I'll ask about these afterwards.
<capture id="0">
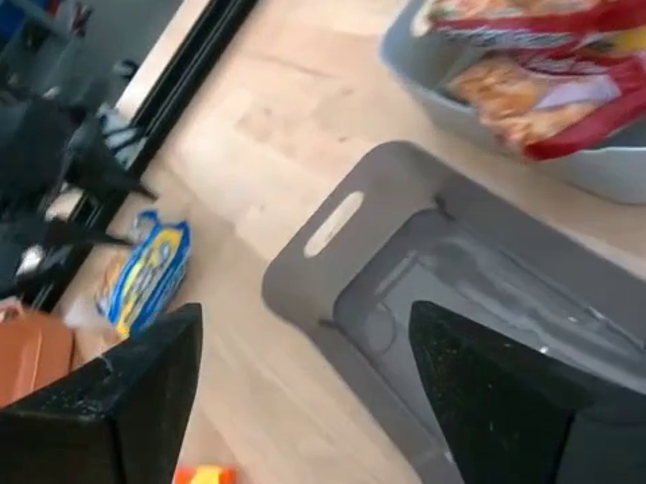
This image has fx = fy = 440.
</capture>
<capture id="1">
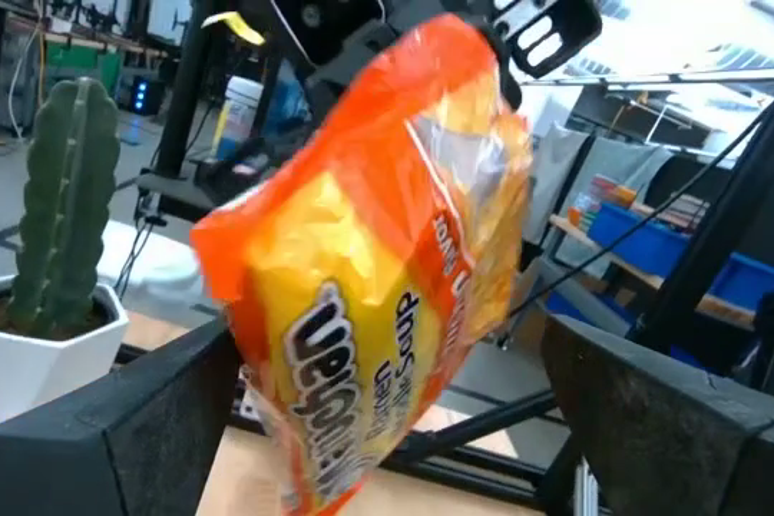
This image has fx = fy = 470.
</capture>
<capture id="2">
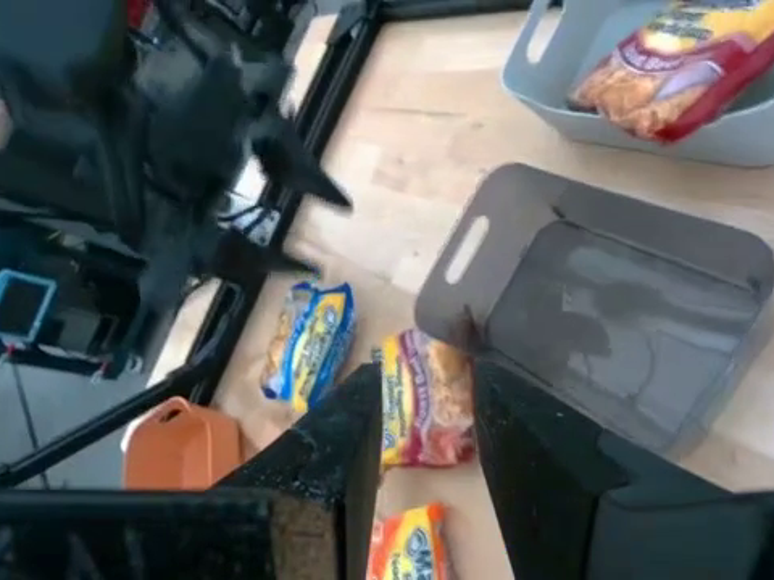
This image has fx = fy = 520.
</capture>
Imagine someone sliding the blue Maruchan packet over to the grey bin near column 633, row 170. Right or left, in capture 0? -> right
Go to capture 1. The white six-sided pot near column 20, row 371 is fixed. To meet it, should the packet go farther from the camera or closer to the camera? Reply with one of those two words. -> farther
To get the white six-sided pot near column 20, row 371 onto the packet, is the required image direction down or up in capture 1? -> up
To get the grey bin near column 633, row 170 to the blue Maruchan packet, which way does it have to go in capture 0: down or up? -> down
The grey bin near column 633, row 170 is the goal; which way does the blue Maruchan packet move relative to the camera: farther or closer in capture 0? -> closer
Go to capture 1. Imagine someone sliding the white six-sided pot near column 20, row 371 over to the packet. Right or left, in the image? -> right
